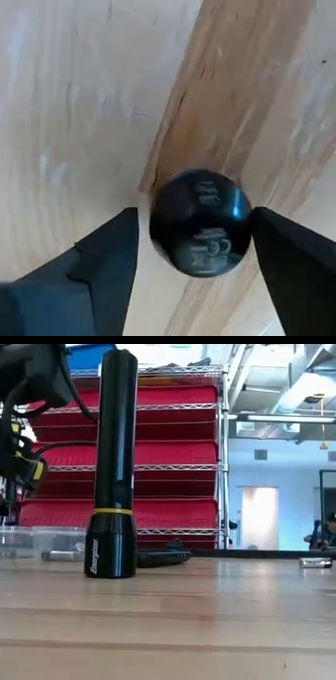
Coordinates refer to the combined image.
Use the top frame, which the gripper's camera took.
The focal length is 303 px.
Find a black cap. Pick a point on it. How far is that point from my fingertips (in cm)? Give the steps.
Where the fingertips would meet: pixel (199, 222), depth: about 11.0 cm
Black cap: pixel (201, 224), depth: about 9.2 cm
Ahead = object depth - fingertip depth = 9.2 - 11.0 = -1.8 cm
Right of the fingertips: about -0.1 cm
Down from the fingertips: about -0.3 cm
Straight-line distance = sqrt(ahead^2 + right^2 + down^2) = sqrt((-1.8)^2 + (-0.1)^2 + (-0.3)^2) = 1.8 cm
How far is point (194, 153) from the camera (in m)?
0.100
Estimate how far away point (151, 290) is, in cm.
12.0
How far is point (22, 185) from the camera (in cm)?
9.7
